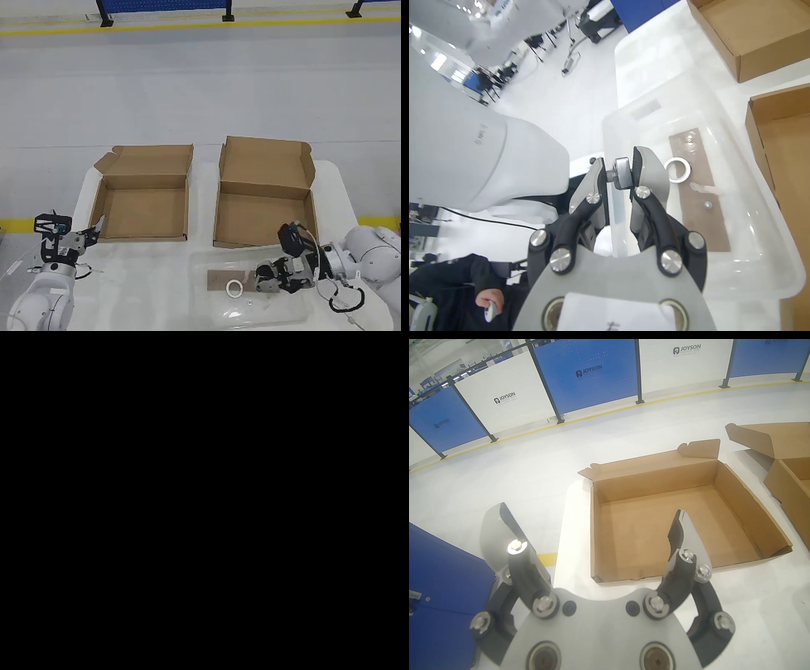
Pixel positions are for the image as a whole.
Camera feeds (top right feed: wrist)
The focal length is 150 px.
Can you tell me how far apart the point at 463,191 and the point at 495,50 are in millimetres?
409

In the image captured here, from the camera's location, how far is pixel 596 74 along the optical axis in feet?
6.313

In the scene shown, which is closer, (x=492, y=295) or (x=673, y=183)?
(x=673, y=183)

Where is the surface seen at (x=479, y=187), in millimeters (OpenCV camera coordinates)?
(-251, 53, 258)

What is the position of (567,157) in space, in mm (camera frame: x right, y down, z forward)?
(-133, -3, 421)

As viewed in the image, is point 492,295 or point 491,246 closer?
point 492,295

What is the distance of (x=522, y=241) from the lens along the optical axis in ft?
4.591

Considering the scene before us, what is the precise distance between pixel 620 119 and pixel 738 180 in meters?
0.237

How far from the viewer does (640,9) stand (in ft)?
3.214

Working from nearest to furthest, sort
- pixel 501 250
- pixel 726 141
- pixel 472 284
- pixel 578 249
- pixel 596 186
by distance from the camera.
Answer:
pixel 578 249 → pixel 596 186 → pixel 726 141 → pixel 472 284 → pixel 501 250

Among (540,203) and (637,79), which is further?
(637,79)

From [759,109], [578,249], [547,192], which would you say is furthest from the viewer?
[547,192]

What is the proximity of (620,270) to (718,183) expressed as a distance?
0.257 meters

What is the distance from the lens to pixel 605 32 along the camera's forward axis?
206.9 cm

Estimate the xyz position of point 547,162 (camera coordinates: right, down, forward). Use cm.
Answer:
(-16.1, 1.0, 35.0)

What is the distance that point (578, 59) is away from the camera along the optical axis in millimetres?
2312

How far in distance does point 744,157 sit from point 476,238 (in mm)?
2939

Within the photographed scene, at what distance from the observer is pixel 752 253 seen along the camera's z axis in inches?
7.76

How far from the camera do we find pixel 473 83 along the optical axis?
10.538ft

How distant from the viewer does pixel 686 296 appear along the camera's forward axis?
0.159 feet

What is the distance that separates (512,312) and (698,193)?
0.894m

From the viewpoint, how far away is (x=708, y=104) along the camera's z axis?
0.304m

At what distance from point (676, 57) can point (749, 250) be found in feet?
1.431
